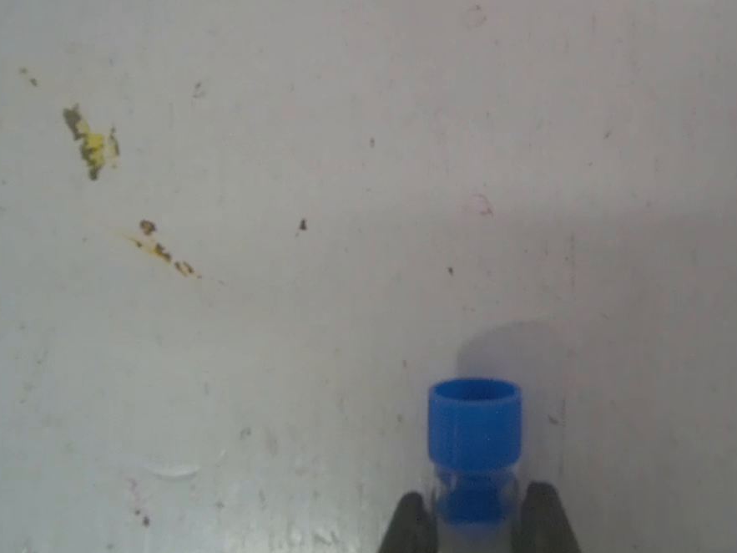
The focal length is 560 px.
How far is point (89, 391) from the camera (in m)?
0.105
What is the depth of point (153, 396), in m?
0.103
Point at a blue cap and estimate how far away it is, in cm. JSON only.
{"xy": [477, 411], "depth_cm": 8.4}
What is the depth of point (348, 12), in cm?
10.4
